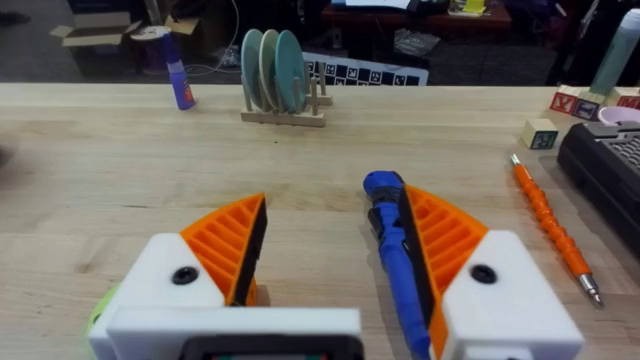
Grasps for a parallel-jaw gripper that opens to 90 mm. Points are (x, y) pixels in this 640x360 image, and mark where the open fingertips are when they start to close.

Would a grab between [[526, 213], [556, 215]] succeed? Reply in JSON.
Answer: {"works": true}

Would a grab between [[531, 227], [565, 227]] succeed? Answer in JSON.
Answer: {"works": true}

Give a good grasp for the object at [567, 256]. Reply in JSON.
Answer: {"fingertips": [[524, 212], [557, 212]]}

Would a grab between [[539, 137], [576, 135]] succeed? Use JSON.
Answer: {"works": false, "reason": "finger_hits_object"}

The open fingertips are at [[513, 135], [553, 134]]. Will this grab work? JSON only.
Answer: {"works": true}

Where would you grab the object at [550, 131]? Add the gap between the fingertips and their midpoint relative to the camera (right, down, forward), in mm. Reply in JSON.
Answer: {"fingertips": [[509, 139], [565, 138]], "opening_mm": 76, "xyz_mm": [287, -48, 492]}

